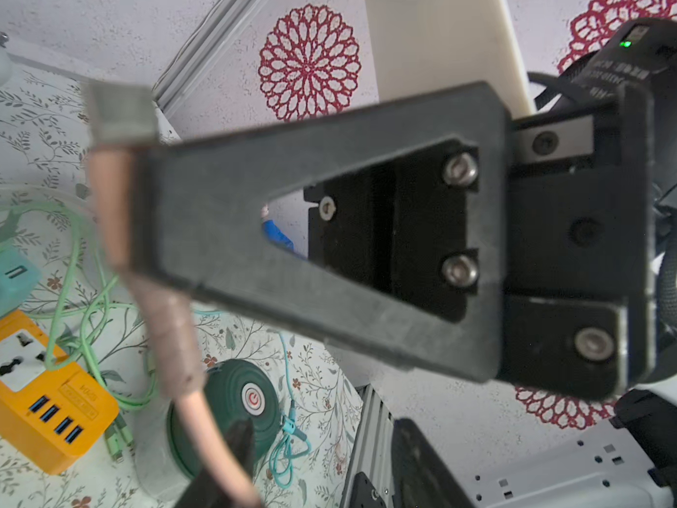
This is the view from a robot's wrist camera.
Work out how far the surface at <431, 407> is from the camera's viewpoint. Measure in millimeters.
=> 692 millimeters or so.
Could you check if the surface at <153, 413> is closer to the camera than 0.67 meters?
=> yes
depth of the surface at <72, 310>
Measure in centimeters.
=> Around 30.2 centimeters.
